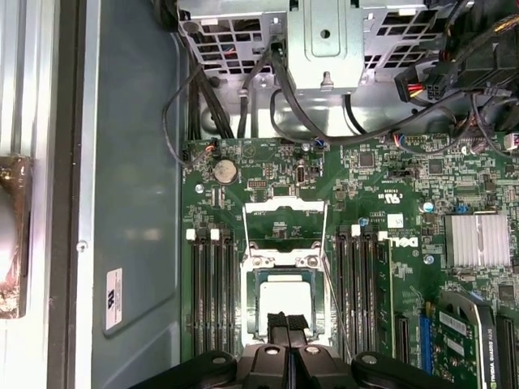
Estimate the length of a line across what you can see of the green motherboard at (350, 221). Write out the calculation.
Real size ~ 17.8 cm
Edges: (349, 356), (351, 145)
Apparent size = sqrt((351 - 349)**2 + (356 - 145)**2) = 211 px
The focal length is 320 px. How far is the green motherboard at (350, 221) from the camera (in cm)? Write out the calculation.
Depth = focal length * real size / apparent size = 320 * 17.8 / 211 = 27.0 cm
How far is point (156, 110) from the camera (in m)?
0.239
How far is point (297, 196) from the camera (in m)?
0.278
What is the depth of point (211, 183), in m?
0.286
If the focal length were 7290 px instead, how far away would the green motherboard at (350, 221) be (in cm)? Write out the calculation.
Depth = focal length * real size / apparent size = 7290 * 17.8 / 211 = 615.0 cm
